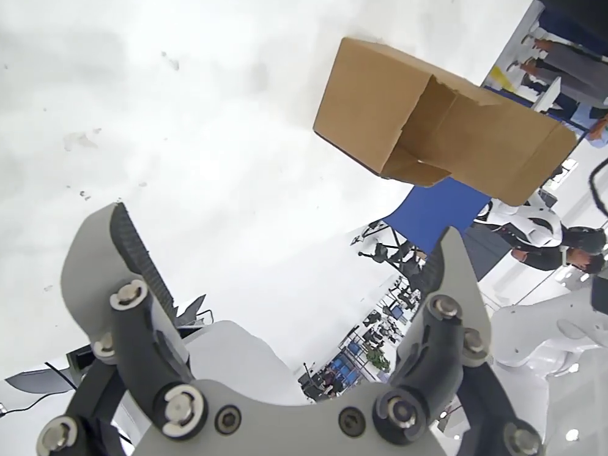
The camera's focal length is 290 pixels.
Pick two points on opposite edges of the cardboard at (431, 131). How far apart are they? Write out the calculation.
True size ≈ 20.2 cm
Opposite edges: (326, 86), (544, 180)
Apparent size = √((544 − 326)² + (180 − 86)²) = 237 px
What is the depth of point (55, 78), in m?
0.13
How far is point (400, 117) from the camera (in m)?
0.21
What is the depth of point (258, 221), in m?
0.32
